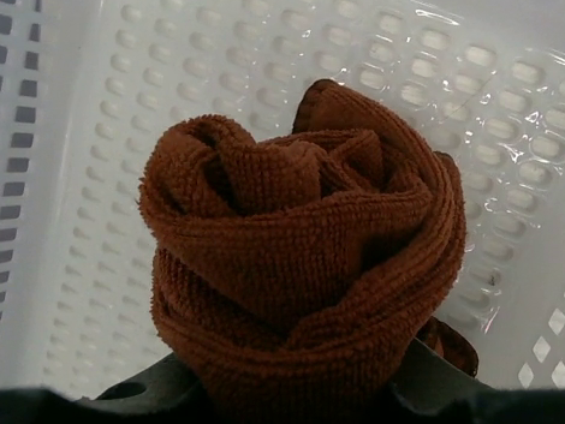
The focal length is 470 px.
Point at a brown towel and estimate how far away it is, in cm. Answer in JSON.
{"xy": [311, 244], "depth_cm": 7.6}
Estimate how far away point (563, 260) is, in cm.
15.5
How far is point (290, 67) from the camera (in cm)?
16.7
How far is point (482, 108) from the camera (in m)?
0.153
